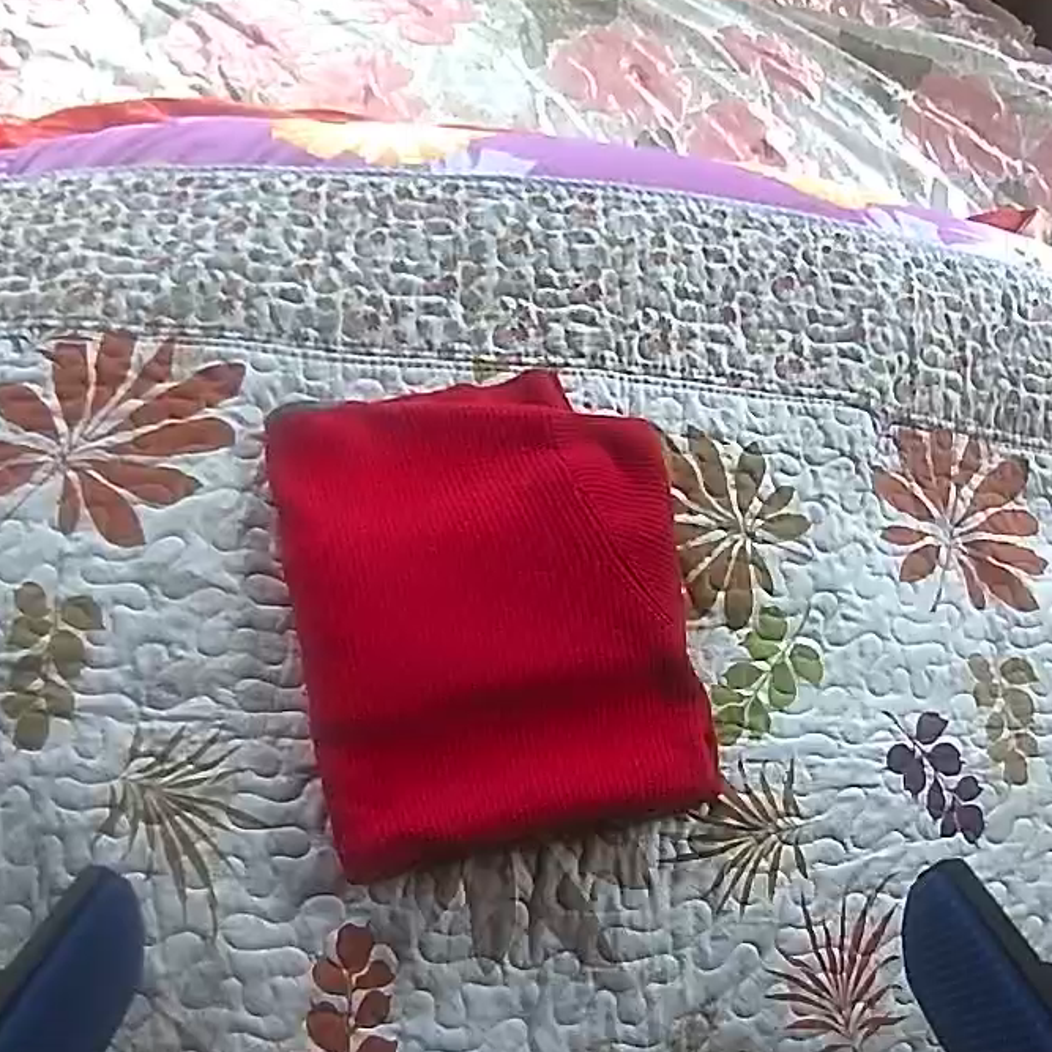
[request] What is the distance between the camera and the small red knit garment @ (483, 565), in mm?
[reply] 548 mm
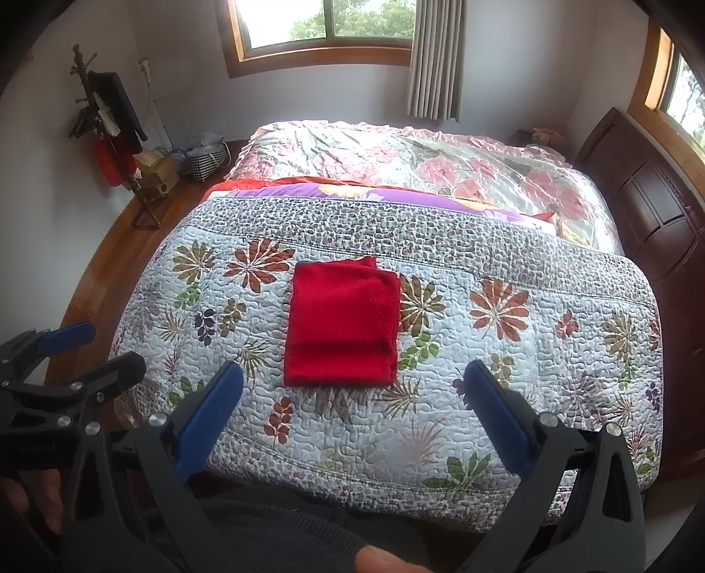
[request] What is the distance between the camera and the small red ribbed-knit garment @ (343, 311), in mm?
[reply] 552 mm
